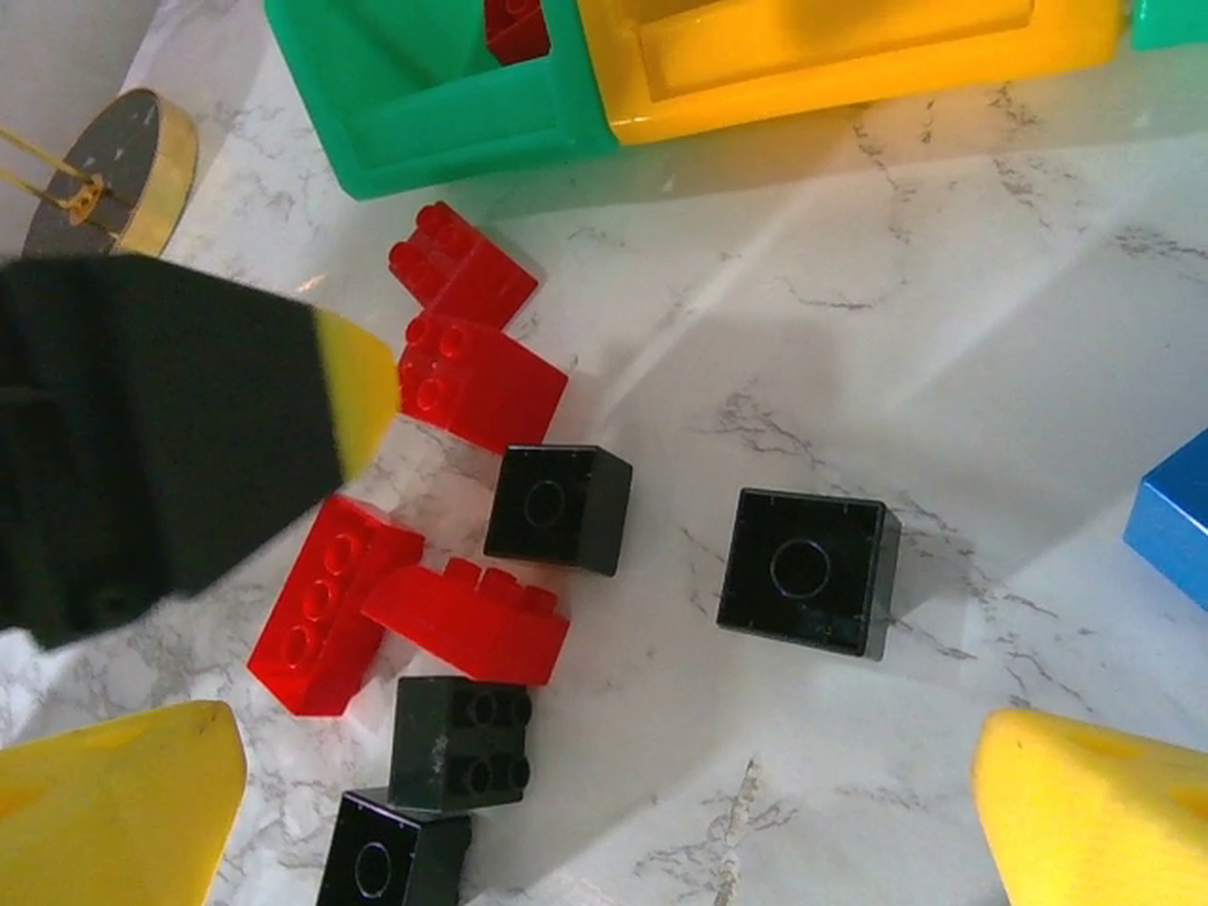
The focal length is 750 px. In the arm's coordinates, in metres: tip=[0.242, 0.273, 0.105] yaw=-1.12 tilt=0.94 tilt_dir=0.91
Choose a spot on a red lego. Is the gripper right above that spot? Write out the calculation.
Red lego: at (316, 646)
Going straight down, the gripper lands at: (821, 749)
Error right in the picture: about -0.149 m
Error up in the picture: about 0.029 m
Picture right, in the arm's axes = (cos(yaw), sin(yaw)) = (cos(-1.12), sin(-1.12)) = (0.436, -0.900)
Picture up, in the arm's axes = (-sin(yaw), cos(yaw)) = (0.900, 0.436)
Move = error right * picture right + error up * picture up = -0.149 * (0.436, -0.900) + 0.029 * (0.900, 0.436) = (-0.039, 0.147) m
Target = tip + move = (0.242, 0.273) + (-0.039, 0.147) = (0.203, 0.420) m
Distance to move = sqrt((-0.039)^2 + 0.147^2) = 0.152 m
Lined up (within 0.02 m)? 0.152 >= 0.02, so no
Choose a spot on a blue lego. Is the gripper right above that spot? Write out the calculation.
Blue lego: at (1167, 523)
Going straight down, the gripper lands at: (821, 749)
Error right in the picture: about 0.068 m
Error up in the picture: about 0.033 m
Picture right, in the arm's axes = (cos(yaw), sin(yaw)) = (cos(-1.12), sin(-1.12)) = (0.436, -0.900)
Picture up, in the arm's axes = (-sin(yaw), cos(yaw)) = (0.900, 0.436)
Move = error right * picture right + error up * picture up = 0.068 * (0.436, -0.900) + 0.033 * (0.900, 0.436) = (0.059, -0.047) m
Target = tip + move = (0.242, 0.273) + (0.059, -0.047) = (0.301, 0.226) m
Distance to move = sqrt(0.059^2 + (-0.047)^2) = 0.075 m
Lined up (within 0.02 m)? 0.075 >= 0.02, so no
